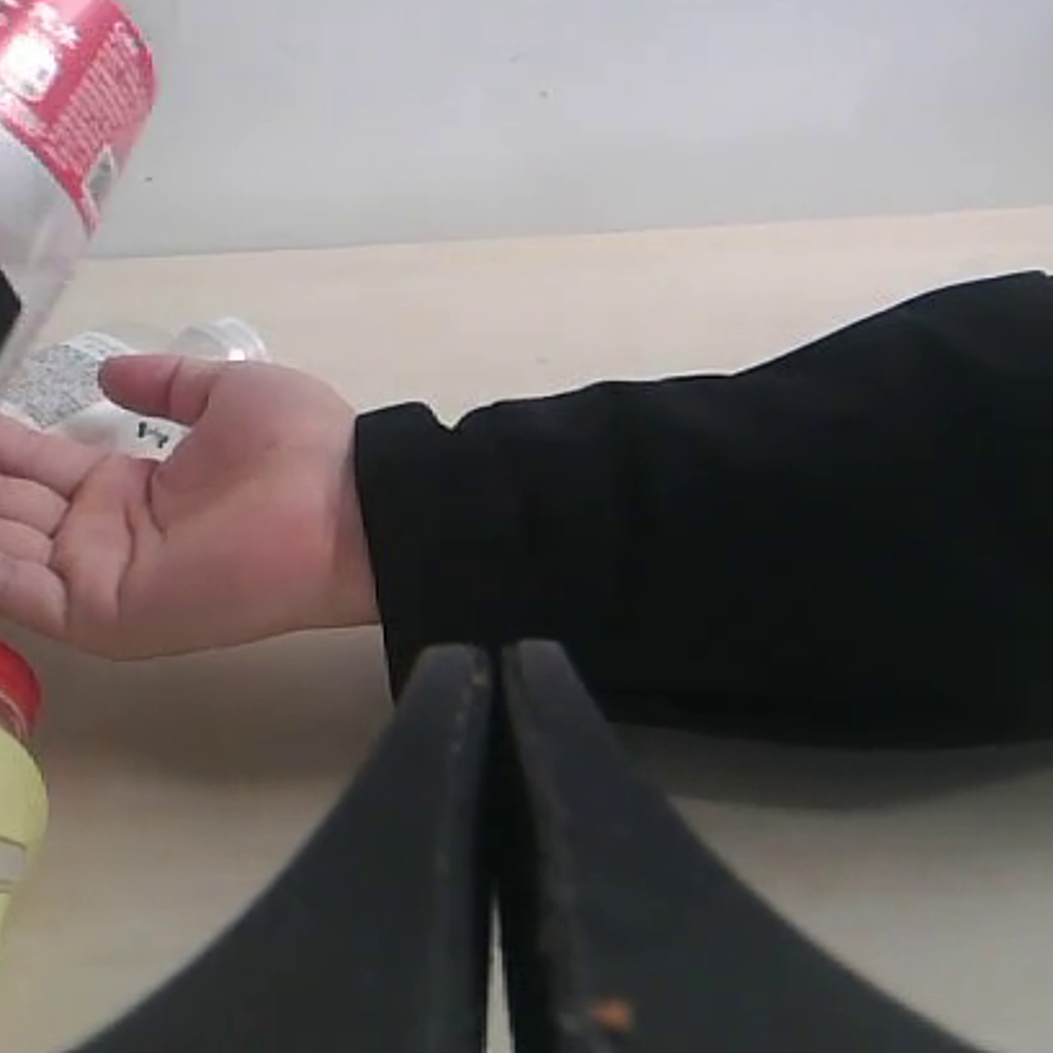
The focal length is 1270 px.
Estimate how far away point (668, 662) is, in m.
0.31
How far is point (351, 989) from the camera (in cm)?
6.6
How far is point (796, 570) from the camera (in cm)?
29.9
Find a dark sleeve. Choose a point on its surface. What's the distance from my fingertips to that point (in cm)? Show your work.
Where the fingertips would meet: at (494, 742), depth ≈ 12.0 cm
Dark sleeve: at (1005, 511), depth ≈ 29.4 cm
Forward = object depth − fingertip depth = 29.4 − 12.0 = 17.4 cm
Right of the fingertips ≈ 12.0 cm
Down from the fingertips ≈ -0.5 cm
Total distance = √(forward² + right² + down²) = √(17.4² + 12.0² + (-0.5)²) = 21.1 cm
